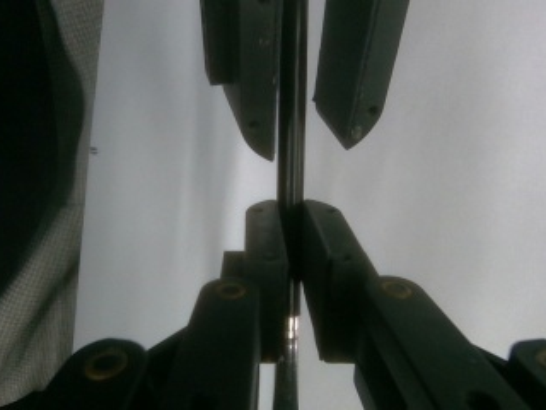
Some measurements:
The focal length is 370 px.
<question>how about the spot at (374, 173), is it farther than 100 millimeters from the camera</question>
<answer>Yes</answer>
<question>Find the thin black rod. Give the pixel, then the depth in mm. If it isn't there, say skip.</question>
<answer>(289, 128), 88 millimeters</answer>
